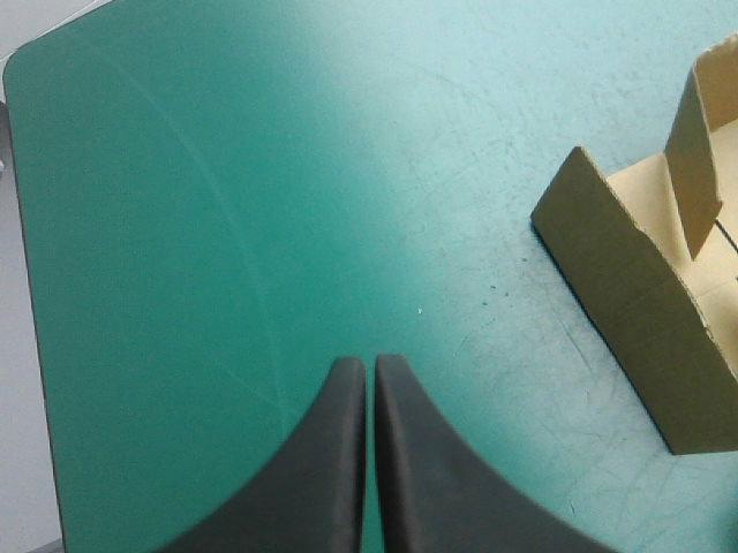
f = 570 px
> How much deeper does the spot at pixel column 89, row 413 sit in the image than the spot at pixel column 228, row 524? Roughly is fine. Reply in plain English.
Behind the spot at pixel column 228, row 524, at a greater camera distance, sits the spot at pixel column 89, row 413, by 41 cm.
> Could you estimate how far the spot at pixel column 446, row 47 is from the camera? Roughly is fine. Reply in plain English.
Seen from the camera, the spot at pixel column 446, row 47 lies at a depth of 49 cm.
> distance from camera to the spot at pixel column 149, row 245? Roughly is fine. Reply in plain English.
The camera is separated from the spot at pixel column 149, row 245 by 50 cm.
> please estimate depth for the spot at pixel column 296, row 312
Roughly is fine. Reply in plain English.
The depth at the spot at pixel column 296, row 312 is 45 cm.
> Depth of the spot at pixel column 51, row 191 from the viewer? Roughly is fine. Reply in plain English.
From where the picture was taken, the spot at pixel column 51, row 191 is about 55 cm away.
> Work out how far the spot at pixel column 260, row 122 is from the camera's viewpoint. Roughly is fine. Reply in plain English.
In camera coordinates, the spot at pixel column 260, row 122 has a depth of 51 cm.
> Length of the straight line joining the spot at pixel column 149, row 245 and the spot at pixel column 446, row 47? Roughly is fine. Reply in plain English.
The Euclidean distance from the spot at pixel column 149, row 245 to the spot at pixel column 446, row 47 measures 31 cm.
> How far do you reckon the spot at pixel column 260, row 122 is from the spot at pixel column 228, row 524? Roughly is fine. Reply in plain English.
The spot at pixel column 260, row 122 and the spot at pixel column 228, row 524 sit about 48 cm from each other.
